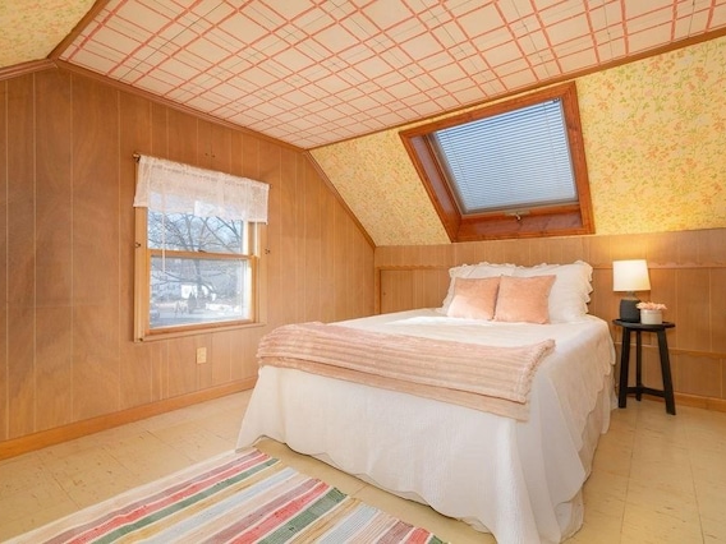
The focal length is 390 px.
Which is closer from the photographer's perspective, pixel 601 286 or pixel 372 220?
pixel 601 286

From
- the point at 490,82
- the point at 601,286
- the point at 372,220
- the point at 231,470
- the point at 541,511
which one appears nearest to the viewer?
the point at 541,511

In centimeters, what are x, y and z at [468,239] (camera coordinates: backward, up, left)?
(-368, 31, -100)

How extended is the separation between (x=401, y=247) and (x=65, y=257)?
2850mm

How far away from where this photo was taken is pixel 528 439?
1.31m

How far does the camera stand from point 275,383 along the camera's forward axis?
6.99 ft

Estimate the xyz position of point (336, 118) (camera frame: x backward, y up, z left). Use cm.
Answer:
(-292, 114, 19)

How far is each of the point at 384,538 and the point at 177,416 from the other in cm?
180

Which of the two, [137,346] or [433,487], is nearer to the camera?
[433,487]

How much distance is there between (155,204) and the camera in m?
2.62

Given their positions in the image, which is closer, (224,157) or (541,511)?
(541,511)

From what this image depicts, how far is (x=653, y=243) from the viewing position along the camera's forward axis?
2.79 meters

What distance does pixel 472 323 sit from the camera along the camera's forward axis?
2.60 m

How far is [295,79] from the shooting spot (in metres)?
2.36

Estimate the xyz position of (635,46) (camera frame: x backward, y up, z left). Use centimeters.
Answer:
(-191, 112, -136)

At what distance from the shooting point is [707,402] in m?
2.61

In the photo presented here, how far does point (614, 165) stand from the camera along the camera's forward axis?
8.49 ft

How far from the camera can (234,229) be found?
10.4 ft

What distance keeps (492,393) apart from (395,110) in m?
2.12

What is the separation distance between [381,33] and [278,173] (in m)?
1.76

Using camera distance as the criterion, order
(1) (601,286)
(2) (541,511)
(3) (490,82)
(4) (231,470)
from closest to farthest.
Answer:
(2) (541,511), (4) (231,470), (3) (490,82), (1) (601,286)

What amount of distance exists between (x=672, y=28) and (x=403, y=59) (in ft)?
4.13

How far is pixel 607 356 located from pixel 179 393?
115 inches
